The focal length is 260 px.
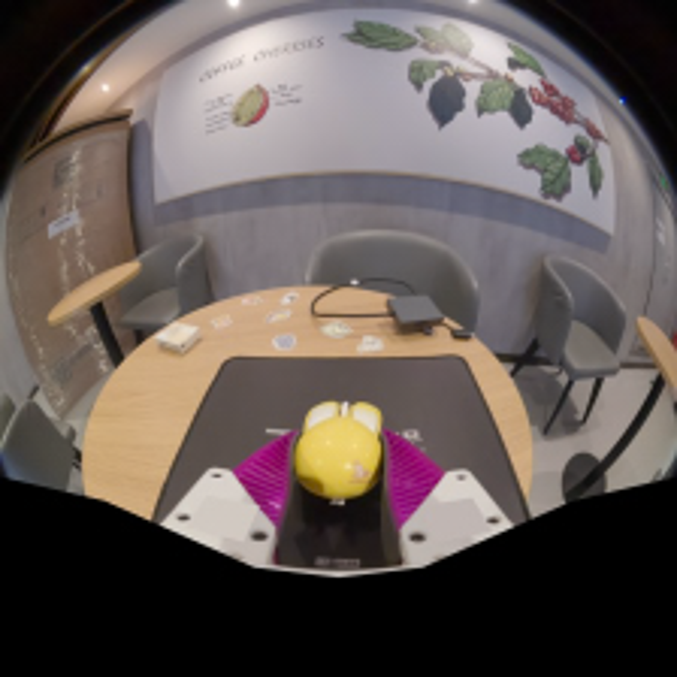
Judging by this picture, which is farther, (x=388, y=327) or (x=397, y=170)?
(x=397, y=170)

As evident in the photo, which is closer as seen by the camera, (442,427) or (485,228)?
(442,427)

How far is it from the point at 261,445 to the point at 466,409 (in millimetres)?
200

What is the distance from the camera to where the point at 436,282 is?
1.007 metres

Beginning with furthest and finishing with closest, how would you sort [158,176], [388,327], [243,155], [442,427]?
[158,176]
[243,155]
[388,327]
[442,427]

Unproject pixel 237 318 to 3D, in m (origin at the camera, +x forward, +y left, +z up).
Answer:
(0.413, 0.167, 0.031)

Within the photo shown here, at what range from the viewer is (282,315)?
41.6cm

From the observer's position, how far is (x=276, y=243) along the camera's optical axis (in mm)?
1386

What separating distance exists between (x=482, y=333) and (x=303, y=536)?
1.600 m

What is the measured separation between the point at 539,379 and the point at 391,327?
5.697ft

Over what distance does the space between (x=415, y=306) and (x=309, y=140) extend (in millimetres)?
1133

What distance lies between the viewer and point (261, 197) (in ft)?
4.080

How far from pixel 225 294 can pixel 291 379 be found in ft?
5.197

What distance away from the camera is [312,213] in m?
1.254

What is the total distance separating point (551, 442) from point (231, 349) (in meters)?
1.595

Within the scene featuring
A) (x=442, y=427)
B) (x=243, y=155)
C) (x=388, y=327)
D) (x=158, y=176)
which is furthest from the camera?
(x=158, y=176)

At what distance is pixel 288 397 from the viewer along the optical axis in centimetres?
26.3

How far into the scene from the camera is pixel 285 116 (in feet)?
3.050

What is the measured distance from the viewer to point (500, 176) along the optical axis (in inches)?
35.44

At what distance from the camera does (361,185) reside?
3.695 feet

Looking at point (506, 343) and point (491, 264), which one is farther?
point (506, 343)

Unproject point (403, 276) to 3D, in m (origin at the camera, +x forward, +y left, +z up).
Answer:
(1.066, -0.270, 0.255)

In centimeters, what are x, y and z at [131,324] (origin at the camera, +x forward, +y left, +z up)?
(120.5, 123.2, 7.5)
